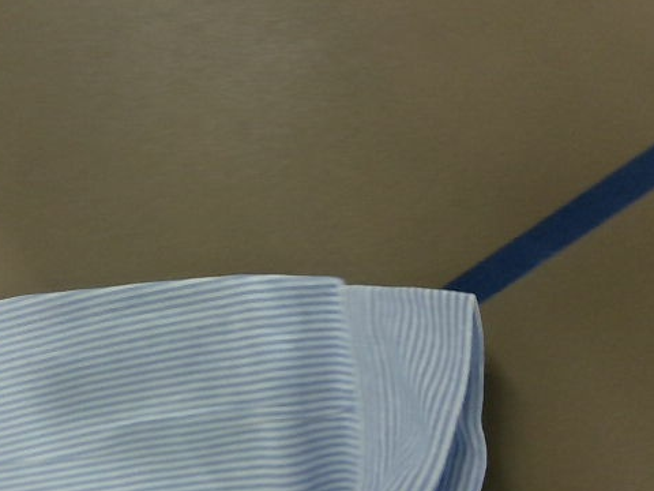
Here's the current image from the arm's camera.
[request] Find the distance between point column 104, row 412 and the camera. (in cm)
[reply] The camera is 18.9 cm from point column 104, row 412.
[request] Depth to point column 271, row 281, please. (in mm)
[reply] Somewhere near 184 mm.
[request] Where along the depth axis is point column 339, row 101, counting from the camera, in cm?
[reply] Roughly 19.1 cm from the viewpoint.
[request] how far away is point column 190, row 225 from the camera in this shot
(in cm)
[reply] It's 19.4 cm away.
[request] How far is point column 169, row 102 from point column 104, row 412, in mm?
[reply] Approximately 98 mm.
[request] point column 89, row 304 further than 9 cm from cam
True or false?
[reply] true
